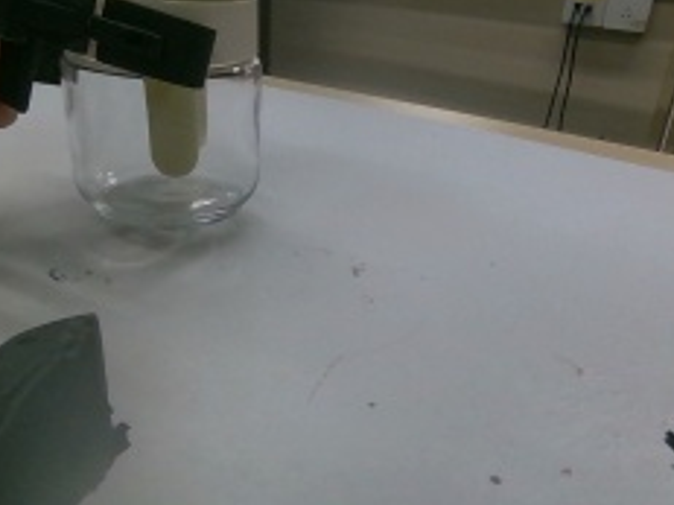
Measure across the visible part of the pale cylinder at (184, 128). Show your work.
Actual span ~ 2.2 cm
Edge pixels: (150, 128), (205, 128)
Apparent span = 205 - 150 = 55 px
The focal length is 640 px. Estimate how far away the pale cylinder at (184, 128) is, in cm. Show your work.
Depth = focal length * actual span / apparent span = 640 * 2.2 / 55 = 25.6 cm
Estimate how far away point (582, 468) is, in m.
0.19
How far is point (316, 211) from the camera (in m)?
0.33
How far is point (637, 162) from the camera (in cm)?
47.9
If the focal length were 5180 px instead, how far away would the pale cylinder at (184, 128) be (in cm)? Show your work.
Depth = focal length * actual span / apparent span = 5180 * 2.2 / 55 = 207.2 cm
